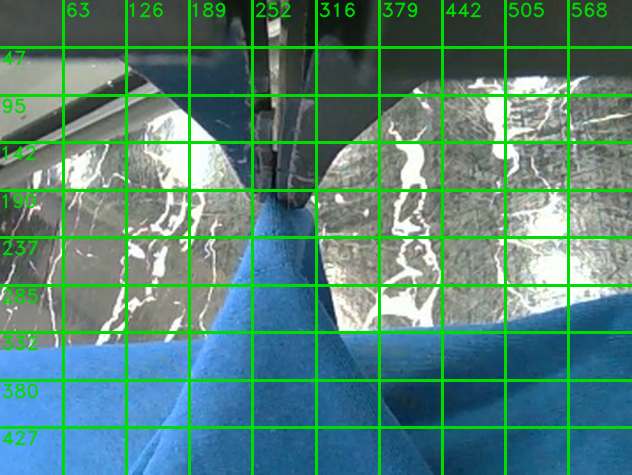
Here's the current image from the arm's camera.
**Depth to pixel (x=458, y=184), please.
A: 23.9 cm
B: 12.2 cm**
A

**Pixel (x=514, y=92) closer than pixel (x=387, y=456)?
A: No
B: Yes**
A

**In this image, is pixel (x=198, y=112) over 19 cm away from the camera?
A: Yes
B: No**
B

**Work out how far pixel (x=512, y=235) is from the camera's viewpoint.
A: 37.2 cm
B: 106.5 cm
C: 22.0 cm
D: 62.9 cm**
C

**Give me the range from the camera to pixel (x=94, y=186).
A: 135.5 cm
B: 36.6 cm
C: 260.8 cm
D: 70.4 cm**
B

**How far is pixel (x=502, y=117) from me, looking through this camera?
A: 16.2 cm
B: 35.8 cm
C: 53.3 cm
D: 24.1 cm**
D

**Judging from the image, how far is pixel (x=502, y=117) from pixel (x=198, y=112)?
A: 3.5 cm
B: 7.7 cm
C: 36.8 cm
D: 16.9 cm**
D

